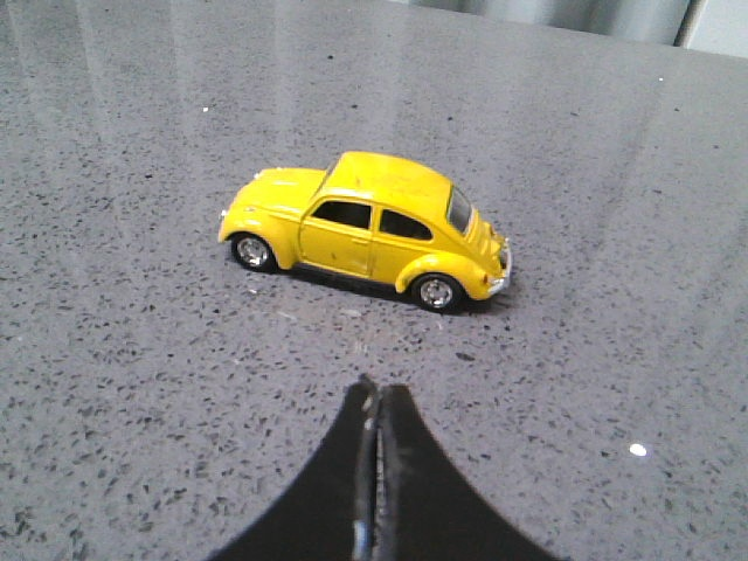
**Question:** What lateral correction lines the TCP up with the yellow beetle at (382, 219)? Give it in centimeters.
**Answer:** Right by 0.2 cm.

**Question:** how far in front of the tool tip is the yellow beetle at (382, 219), along the approach
Give it in centimeters.
**Answer:** 9.1 cm.

**Question:** What's the gripper-frame vertical offset between the gripper's line and the yellow beetle at (382, 219)? Give it in centimeters.
**Answer:** Up by 1.8 cm.

